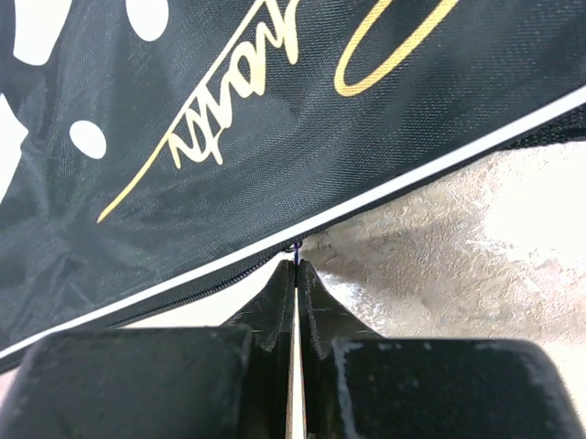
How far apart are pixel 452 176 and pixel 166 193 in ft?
0.357

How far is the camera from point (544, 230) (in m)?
0.115

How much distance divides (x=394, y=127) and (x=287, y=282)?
5.7 centimetres

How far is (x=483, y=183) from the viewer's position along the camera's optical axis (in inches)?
4.66

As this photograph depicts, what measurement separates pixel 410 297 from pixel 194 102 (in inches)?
4.24

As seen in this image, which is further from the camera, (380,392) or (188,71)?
(188,71)

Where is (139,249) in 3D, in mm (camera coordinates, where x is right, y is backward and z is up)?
(-74, -164, -11)

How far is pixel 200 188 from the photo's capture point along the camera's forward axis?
13.8 centimetres

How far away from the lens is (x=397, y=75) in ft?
0.332

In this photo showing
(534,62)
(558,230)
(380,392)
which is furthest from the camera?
(558,230)

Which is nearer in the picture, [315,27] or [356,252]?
[315,27]

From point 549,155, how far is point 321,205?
0.072m

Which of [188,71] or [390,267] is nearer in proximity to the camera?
[188,71]

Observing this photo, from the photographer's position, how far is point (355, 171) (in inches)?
4.45

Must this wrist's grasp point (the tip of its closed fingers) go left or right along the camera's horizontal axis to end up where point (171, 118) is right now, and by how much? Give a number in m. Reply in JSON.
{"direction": "left", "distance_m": 0.045}

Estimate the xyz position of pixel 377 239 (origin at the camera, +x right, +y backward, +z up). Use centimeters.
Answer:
(3.0, -13.9, -0.5)

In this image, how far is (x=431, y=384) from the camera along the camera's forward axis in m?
0.030

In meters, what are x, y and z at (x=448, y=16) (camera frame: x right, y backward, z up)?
(0.039, -0.094, 0.055)

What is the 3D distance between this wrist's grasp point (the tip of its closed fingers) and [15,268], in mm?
179

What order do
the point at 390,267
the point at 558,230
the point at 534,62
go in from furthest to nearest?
the point at 390,267, the point at 558,230, the point at 534,62

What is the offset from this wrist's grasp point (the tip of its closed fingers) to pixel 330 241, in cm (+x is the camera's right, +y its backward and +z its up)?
(1.4, 0.2, 1.1)

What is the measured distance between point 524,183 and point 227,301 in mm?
131

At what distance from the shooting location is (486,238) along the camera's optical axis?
12.3cm

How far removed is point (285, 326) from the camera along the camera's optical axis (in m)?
0.081

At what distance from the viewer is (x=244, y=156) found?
0.415 ft

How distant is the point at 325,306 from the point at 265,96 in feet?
0.222

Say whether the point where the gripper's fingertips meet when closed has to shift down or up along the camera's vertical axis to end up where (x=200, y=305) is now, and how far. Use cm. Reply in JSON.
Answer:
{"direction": "down", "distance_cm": 2.2}
